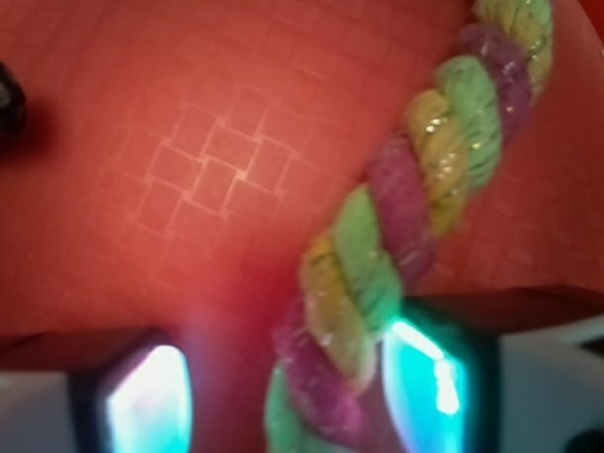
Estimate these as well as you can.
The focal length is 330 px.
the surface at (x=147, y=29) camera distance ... 6.2 centimetres
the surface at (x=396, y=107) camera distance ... 6.7 centimetres
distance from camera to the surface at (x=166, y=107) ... 6.2 centimetres
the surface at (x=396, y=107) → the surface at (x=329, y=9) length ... 2.5 centimetres
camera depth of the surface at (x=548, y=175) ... 7.0 centimetres
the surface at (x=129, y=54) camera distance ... 6.1 centimetres
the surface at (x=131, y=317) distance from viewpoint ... 5.9 centimetres
